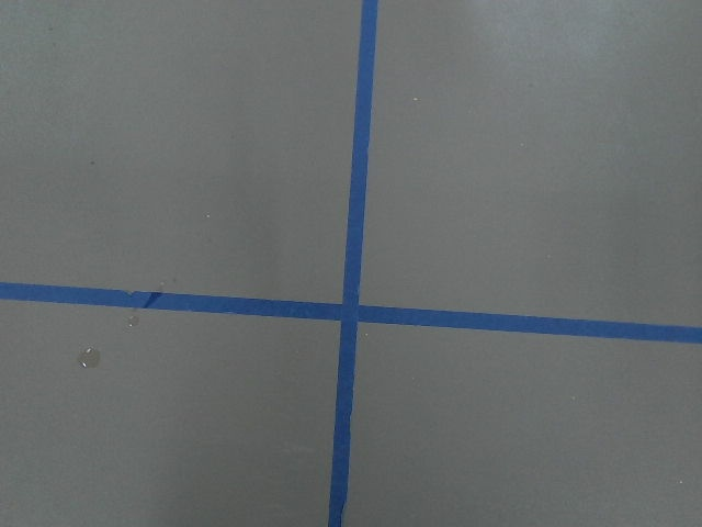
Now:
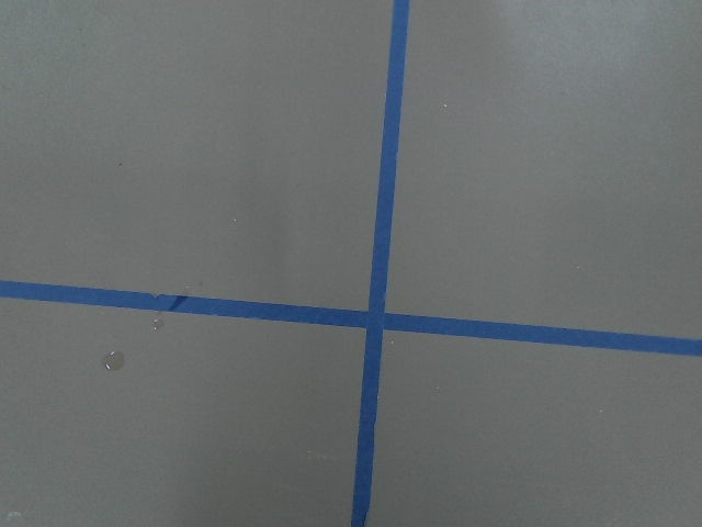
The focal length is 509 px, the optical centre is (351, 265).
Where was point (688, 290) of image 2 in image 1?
[657, 276]
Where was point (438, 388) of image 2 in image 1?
[412, 378]
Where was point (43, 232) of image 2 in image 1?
[16, 231]
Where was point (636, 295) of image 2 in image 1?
[606, 283]
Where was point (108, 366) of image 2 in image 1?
[83, 364]
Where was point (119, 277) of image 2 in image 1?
[93, 275]
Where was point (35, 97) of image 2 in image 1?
[6, 97]
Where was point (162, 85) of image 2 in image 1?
[133, 82]
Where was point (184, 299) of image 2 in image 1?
[159, 295]
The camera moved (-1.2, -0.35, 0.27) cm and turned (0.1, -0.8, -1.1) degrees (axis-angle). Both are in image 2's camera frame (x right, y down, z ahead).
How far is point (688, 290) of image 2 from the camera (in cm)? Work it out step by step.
In image 1: (657, 276)
Lens distortion: small
Without the rotation = (657, 276) rotated by (-0.1, 0.8, 1.1) degrees = (666, 283)
Shift in x = 666 − 688 = -22 px
Pixels from centre = 666 − 351 = 315 px
Depth = (focal length × move right − pixels from centre × move ahead) ÷ shift = (509 × (-1.2) − 315 × 0.27) ÷ (-22) = (-610.8 − 85.05) ÷ (-22) = -695.85 ÷ (-22) = 31.6 cm
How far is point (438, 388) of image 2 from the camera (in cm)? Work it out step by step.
In image 1: (412, 378)
Lens distortion: small
Without the rotation = (412, 378) rotated by (-0.1, 0.8, 1.1) degrees = (417, 380)
Shift in x = 417 − 438 = -21 px
Pixels from centre = 417 − 351 = 66 px
Depth = (focal length × move right − pixels from centre × move ahead) ÷ shift = (509 × (-1.2) − 66 × 0.27) ÷ (-21) = (-610.8 − 17.82) ÷ (-21) = -628.62 ÷ (-21) = 29.9 cm
